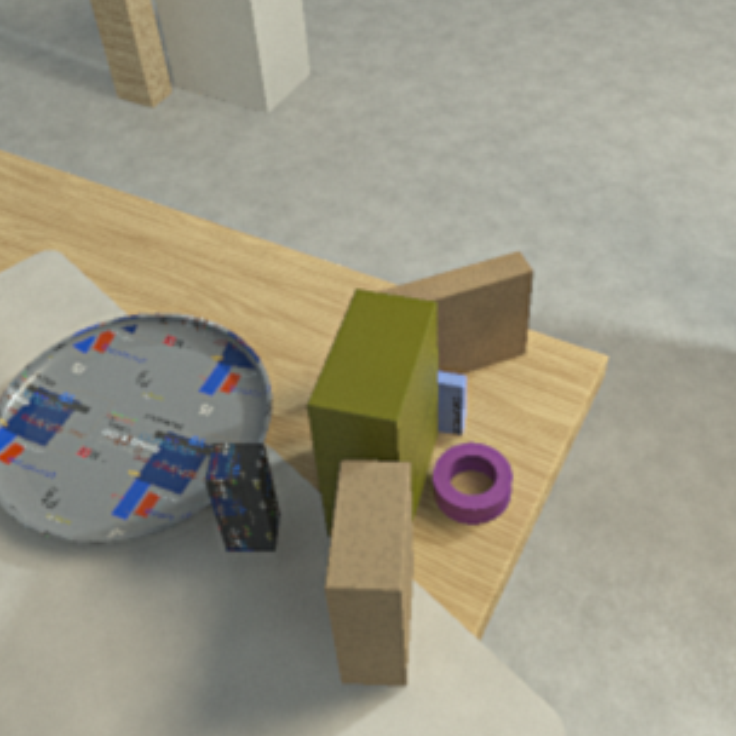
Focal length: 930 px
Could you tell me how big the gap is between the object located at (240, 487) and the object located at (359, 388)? 3 cm
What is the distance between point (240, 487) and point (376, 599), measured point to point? 12 cm
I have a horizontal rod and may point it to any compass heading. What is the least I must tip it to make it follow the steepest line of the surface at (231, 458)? 0°
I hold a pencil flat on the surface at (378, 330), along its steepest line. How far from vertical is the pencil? 90°
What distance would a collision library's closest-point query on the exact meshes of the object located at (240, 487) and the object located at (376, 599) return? 5 cm
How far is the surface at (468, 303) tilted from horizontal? 89°
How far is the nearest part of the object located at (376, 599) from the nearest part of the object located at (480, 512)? 4 cm
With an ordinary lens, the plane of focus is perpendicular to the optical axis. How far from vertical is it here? 49°
